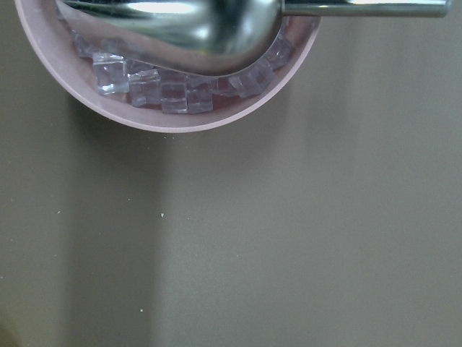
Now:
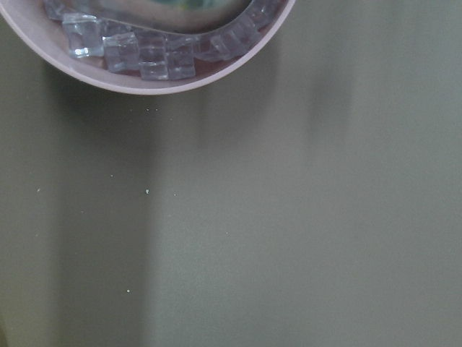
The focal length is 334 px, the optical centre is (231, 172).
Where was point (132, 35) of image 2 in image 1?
[155, 72]
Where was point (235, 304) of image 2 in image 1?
[244, 326]
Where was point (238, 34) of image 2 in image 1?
[254, 74]
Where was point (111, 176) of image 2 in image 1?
[128, 199]
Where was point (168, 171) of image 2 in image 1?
[183, 196]
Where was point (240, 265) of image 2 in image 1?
[249, 288]
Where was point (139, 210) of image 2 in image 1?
[154, 233]
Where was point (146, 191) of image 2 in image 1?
[162, 215]
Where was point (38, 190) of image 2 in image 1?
[58, 212]
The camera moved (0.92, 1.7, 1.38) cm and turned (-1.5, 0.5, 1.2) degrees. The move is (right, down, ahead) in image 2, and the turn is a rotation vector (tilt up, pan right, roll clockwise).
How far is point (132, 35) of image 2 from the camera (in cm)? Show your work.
Same point in image 1: (155, 72)
Lens distortion: small
Without the rotation = (155, 72) rotated by (1.5, -0.5, -1.2) degrees = (149, 64)
Parallax in y = 64 - 35 = 29 px
Pixels from centre = 64 - 172 = -108 px
Depth = (focal length * move down - pixels from centre * move ahead) / parallax = (334 * 1.7 - (-108) * 1.38) / 29 = (567.8 - (-149.04)) / 29 = 716.84 / 29 = 24.7 cm
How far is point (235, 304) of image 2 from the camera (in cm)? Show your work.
Same point in image 1: (244, 326)
Lens distortion: small
Without the rotation = (244, 326) rotated by (1.5, -0.5, -1.2) degrees = (244, 315)
Parallax in y = 315 - 304 = 11 px
Pixels from centre = 315 - 172 = 143 px
Depth = (focal length * move down - pixels from centre * move ahead) / parallax = (334 * 1.7 - 143 * 1.38) / 11 = (567.8 - 197.34) / 11 = 370.46 / 11 = 33.7 cm
